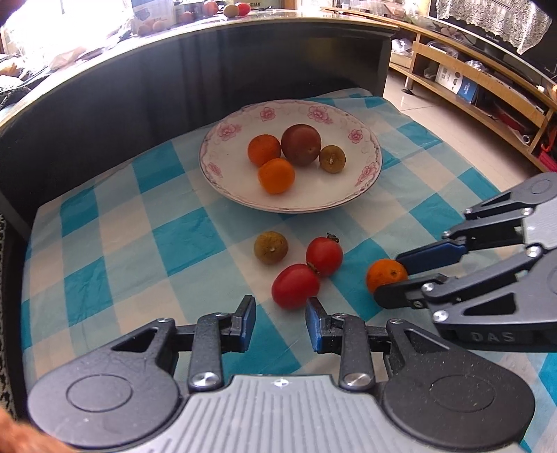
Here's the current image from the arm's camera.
[request] What's the minimum gripper opening that fits around the brown-green fruit (inches)? Roughly is fine.
[reply] 1
[request] Compute the depth of the brown-green fruit in camera coordinates. I need it in inches. Roughly is fine.
[reply] 8
[request] So how far away from us is the white flowered plate in this picture (inches)? Roughly is fine.
[reply] 9
